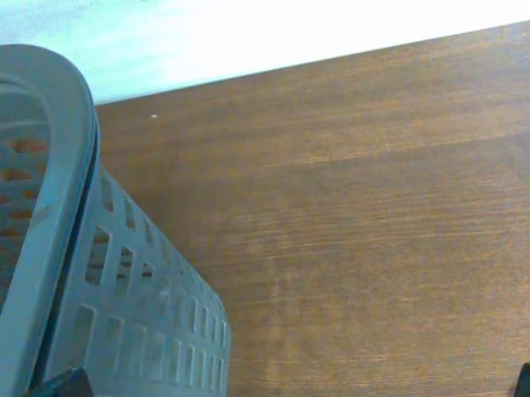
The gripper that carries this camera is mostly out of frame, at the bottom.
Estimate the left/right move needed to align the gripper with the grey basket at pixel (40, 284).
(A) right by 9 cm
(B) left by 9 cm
B
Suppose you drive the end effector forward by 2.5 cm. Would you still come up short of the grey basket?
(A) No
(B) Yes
B
